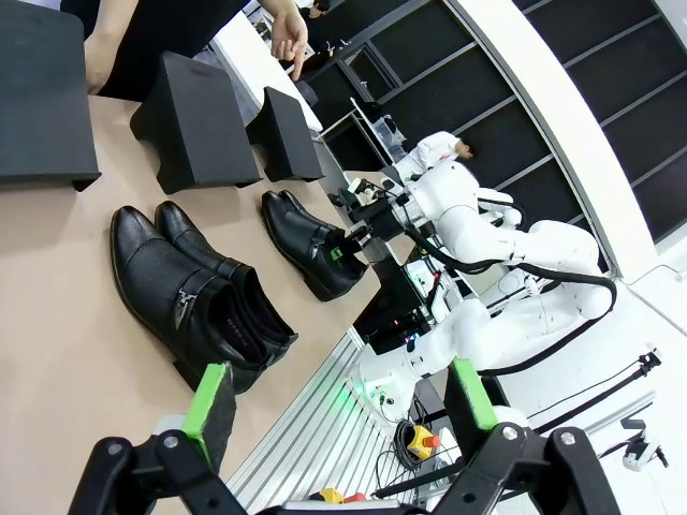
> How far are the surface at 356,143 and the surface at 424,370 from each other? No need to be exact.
Roughly 13 feet.
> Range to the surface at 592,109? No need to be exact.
Somewhere near 11 feet.
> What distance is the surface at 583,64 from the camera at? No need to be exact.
About 10 feet from the camera.
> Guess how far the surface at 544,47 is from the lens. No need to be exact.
The depth is 11 feet.
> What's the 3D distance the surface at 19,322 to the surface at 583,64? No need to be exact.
The distance is about 15 feet.
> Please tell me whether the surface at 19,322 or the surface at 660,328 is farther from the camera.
The surface at 660,328 is further.
